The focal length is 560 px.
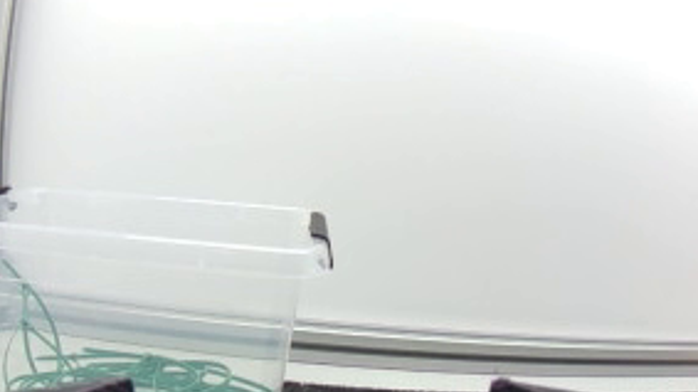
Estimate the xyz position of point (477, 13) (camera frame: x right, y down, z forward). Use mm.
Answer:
(148, -210, 607)

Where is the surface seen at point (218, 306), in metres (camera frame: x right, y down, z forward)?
(-0.079, 0.066, 0.326)

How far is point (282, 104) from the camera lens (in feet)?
1.987

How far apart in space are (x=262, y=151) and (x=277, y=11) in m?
0.158

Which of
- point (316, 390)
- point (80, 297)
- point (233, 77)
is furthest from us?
point (233, 77)

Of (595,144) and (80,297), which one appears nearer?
(80,297)

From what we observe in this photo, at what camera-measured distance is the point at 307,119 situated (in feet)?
1.999

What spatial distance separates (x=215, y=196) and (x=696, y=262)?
638 millimetres

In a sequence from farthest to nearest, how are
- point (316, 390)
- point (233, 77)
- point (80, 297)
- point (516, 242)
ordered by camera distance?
point (516, 242)
point (233, 77)
point (316, 390)
point (80, 297)

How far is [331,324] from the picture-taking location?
2.044 feet

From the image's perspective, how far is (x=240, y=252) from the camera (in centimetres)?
31.2

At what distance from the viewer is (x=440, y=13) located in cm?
60.4

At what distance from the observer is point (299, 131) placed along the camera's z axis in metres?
0.611

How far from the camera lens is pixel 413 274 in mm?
637

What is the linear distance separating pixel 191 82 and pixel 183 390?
367 millimetres

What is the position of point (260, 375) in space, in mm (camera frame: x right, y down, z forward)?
(-56, 115, 342)

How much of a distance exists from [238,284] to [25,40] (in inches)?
18.72

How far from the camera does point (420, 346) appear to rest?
603 millimetres

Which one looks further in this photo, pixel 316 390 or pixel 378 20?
pixel 378 20

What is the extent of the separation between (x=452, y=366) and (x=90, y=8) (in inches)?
23.10

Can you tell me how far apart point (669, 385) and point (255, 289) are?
568 millimetres

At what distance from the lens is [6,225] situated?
0.989 ft

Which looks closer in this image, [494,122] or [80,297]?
[80,297]
